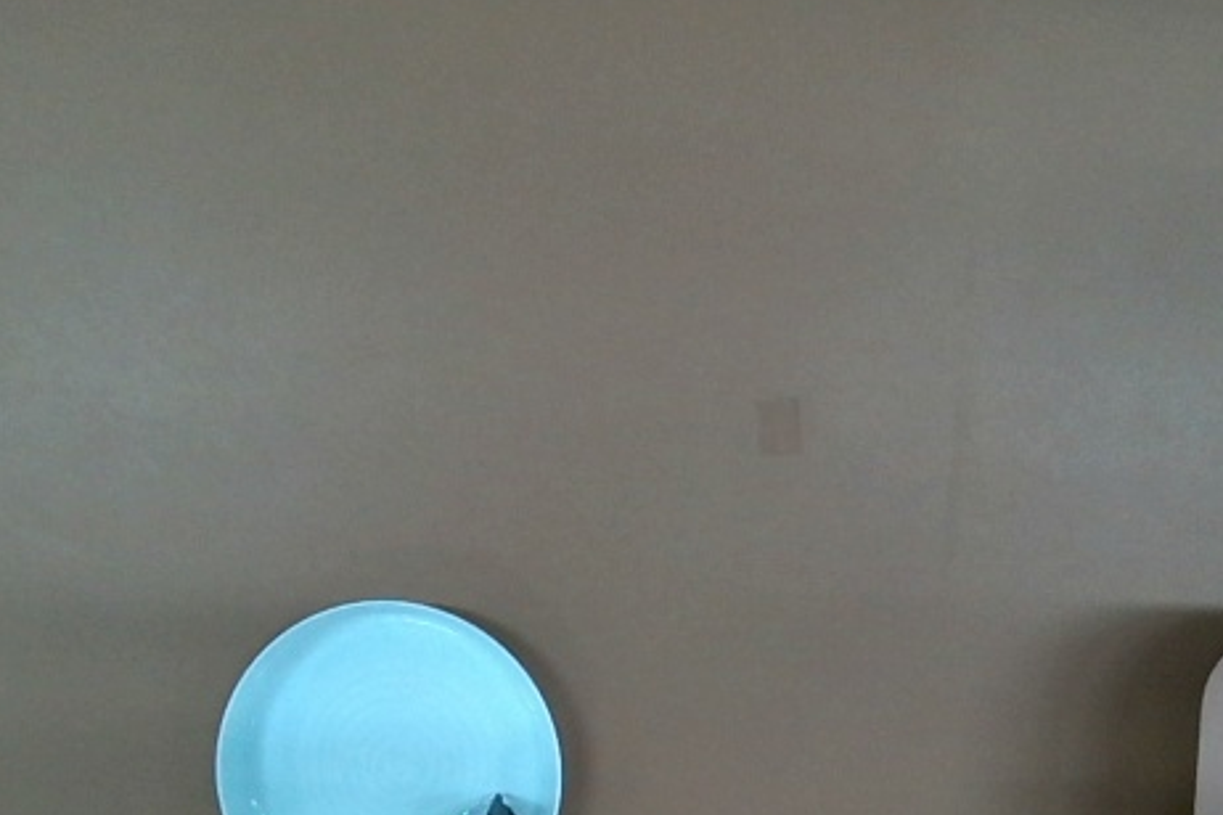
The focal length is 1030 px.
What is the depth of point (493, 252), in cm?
54.0
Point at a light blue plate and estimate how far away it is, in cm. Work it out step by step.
Location: (382, 715)
Endpoints: (218, 771), (559, 771)
Span in pixels = 559 − 218 = 341 px
Physical span ≈ 18.3 cm
Distance = focal length × physical span ÷ span in pixels = 1030 × 18.3 ÷ 341 = 55.3 cm
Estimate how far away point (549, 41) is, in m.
0.53
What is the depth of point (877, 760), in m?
0.55
